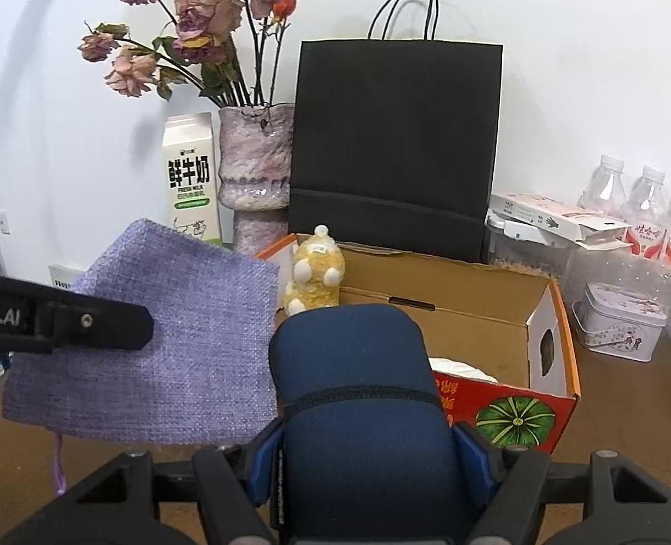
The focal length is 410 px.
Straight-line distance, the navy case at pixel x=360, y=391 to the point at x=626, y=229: 42.1 centimetres.
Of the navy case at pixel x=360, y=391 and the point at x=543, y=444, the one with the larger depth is the point at x=543, y=444.
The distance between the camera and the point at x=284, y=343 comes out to 16.0 centimetres.
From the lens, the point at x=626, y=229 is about 38.1 centimetres away.
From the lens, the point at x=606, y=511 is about 5.1 centimetres away.
